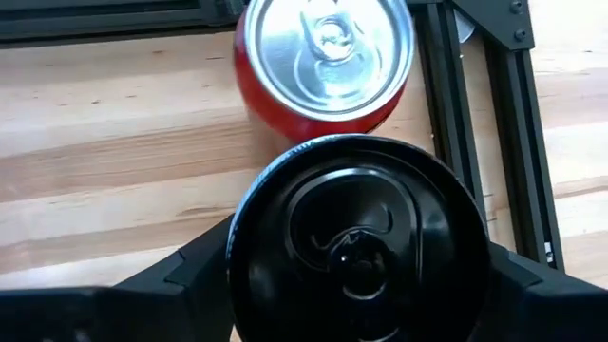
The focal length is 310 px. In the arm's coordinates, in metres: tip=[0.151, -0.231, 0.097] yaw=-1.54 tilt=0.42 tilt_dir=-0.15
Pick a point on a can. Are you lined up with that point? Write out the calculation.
Can: pixel (357, 257)
Spot straight below the gripper: (339, 223)
Error right in the image ≈ -0.002 m
Error up in the image ≈ -0.003 m
Image right, in the arm's axes = (cos(yaw), sin(yaw)) = (cos(-1.54), sin(-1.54)) = (0.031, -1.000)
Image up, in the arm's axes = (-sin(yaw), cos(yaw)) = (1.000, 0.031)
Move = error right * image right + error up * image up = -0.002 * (0.031, -1.000) + (-0.003) * (1.000, 0.031) = (-0.003, 0.002) m
Target = tip + move = (0.151, -0.231) + (-0.003, 0.002) = (0.148, -0.229) m
Distance to move = sqrt((-0.003)^2 + 0.002^2) = 0.004 m
Lined up (within 0.02 m)? 0.004 < 0.02, so yes
